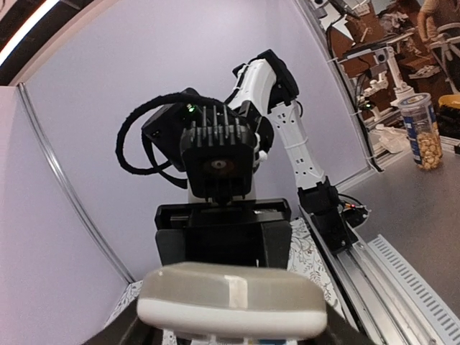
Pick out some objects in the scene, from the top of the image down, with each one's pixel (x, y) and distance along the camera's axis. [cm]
1. clear plastic jar: [417, 113]; 50.0 cm
2. white plastic bag: [395, 142]; 73.3 cm

